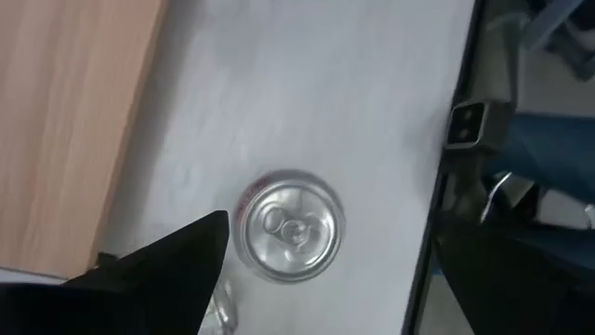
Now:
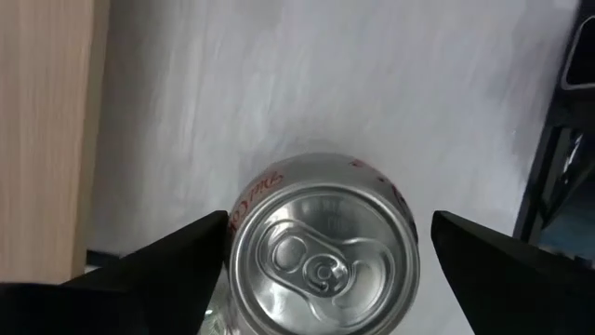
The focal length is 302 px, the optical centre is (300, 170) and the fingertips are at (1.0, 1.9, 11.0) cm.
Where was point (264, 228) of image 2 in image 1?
[261, 206]
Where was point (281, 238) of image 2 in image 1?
[269, 212]
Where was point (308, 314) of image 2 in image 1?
[282, 256]
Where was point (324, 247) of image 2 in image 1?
[293, 217]
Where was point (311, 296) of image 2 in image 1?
[285, 245]
